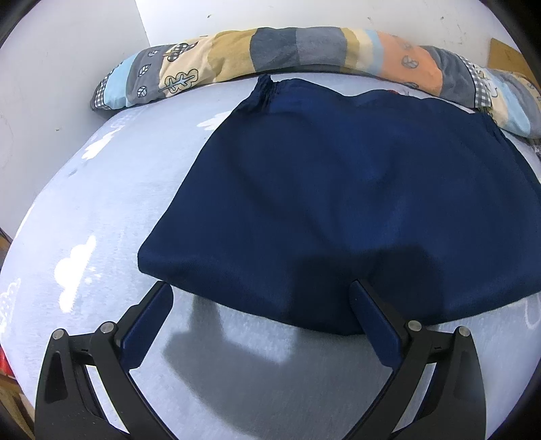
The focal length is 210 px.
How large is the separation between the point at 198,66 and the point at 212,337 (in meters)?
0.563

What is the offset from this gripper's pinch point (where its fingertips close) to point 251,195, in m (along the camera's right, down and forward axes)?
(-0.007, -0.053, 0.014)

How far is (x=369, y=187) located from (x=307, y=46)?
40.7 centimetres

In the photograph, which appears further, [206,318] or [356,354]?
[206,318]

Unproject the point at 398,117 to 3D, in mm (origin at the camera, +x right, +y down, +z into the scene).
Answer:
(149, -112, 172)

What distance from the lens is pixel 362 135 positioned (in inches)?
6.49

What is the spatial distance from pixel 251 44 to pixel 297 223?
471mm

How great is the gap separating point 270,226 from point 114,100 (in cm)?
71.0

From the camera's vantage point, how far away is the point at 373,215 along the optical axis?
4.93 inches

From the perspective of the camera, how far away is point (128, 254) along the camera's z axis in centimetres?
16.1

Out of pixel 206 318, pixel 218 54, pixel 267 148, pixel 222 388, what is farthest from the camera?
pixel 218 54

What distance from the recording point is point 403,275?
0.102 m

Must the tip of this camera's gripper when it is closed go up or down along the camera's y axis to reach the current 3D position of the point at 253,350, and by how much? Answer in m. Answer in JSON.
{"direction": "down", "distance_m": 0.040}

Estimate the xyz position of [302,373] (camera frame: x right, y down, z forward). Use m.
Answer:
(0.023, 0.085, 0.092)

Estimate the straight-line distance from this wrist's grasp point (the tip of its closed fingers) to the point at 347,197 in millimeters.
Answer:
79

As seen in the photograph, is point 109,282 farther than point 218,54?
No

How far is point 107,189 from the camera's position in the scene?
237 millimetres

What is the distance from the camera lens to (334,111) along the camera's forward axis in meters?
0.194

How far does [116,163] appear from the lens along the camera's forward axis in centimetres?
27.9

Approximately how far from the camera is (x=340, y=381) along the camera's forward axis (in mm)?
85

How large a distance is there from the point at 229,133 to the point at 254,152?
0.044 m

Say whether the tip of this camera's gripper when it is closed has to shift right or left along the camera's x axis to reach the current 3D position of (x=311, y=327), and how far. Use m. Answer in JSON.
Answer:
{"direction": "right", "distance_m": 0.027}

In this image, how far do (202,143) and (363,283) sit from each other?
242 millimetres

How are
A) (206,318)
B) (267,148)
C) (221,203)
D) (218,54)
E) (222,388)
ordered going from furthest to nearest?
1. (218,54)
2. (267,148)
3. (221,203)
4. (206,318)
5. (222,388)

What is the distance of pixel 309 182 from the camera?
150 mm

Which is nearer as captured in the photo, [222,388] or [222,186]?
[222,388]

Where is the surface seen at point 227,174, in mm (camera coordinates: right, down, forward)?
(-27, -36, 157)
